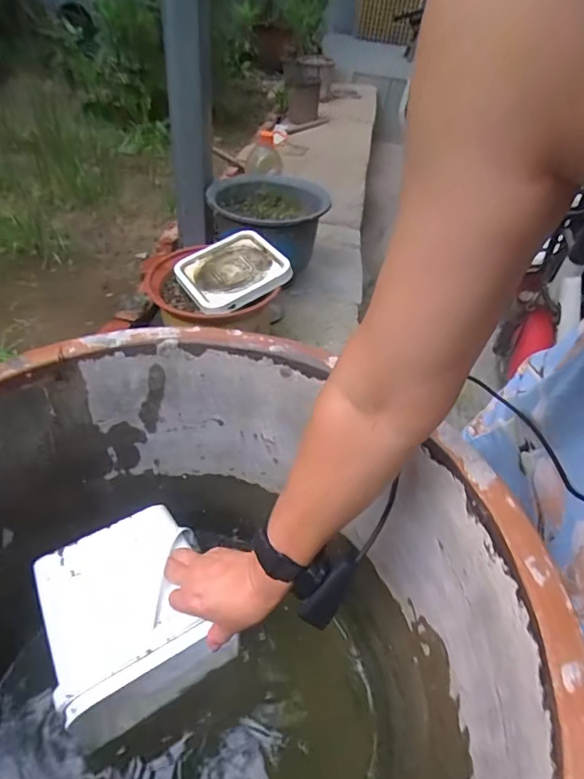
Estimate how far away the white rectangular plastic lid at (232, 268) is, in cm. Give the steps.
Opposite edges: (187, 295), (278, 250)
True size ≈ 21.4 cm
Size in the image = √((278 − 187)² + (295 − 250)²) = 102 px
Focal length ≈ 490 px
Distance = focal length × true size / size in the image = 490 × 21.4 / 102 = 102.8 cm
